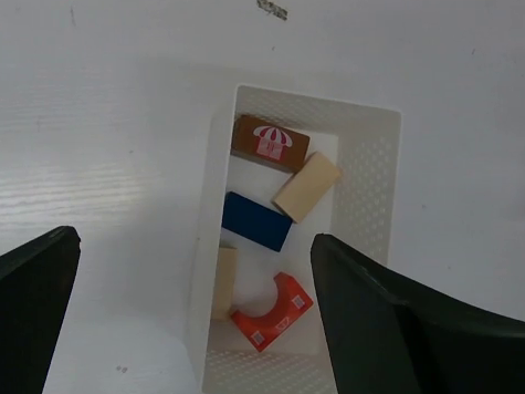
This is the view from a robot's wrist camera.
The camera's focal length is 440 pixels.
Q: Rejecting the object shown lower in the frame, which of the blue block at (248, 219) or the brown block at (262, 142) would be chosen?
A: the brown block
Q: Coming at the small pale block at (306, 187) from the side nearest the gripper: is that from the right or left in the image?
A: left
